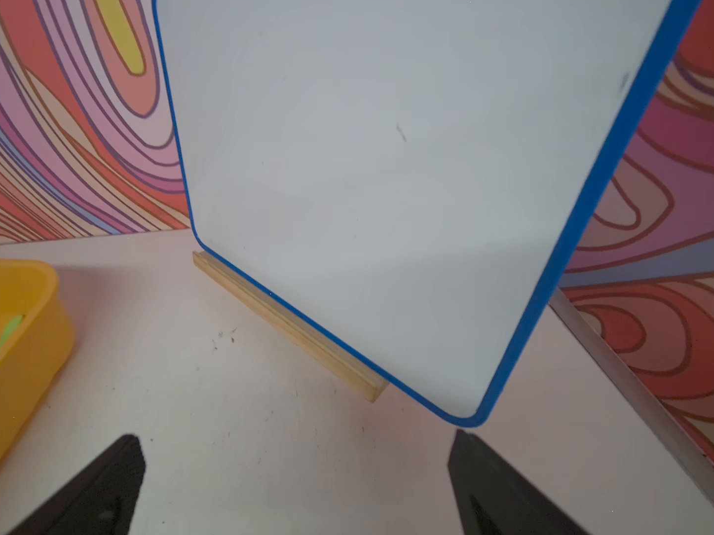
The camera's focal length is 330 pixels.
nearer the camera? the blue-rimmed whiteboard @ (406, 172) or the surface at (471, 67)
the surface at (471, 67)

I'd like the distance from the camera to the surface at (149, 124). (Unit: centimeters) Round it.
about 36 centimeters

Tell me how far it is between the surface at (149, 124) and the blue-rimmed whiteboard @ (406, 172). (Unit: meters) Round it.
about 0.36 meters

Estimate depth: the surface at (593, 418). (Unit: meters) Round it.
about 0.27 meters

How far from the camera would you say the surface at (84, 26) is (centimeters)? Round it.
about 30 centimeters

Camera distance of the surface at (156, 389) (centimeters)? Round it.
about 25 centimeters

